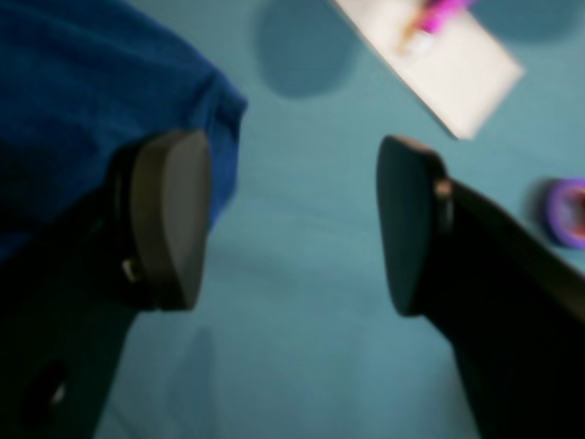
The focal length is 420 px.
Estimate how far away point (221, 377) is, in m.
0.23
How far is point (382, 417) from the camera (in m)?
0.25
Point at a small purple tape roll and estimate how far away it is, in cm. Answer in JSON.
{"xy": [580, 219], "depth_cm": 29.8}
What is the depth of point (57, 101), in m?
0.23
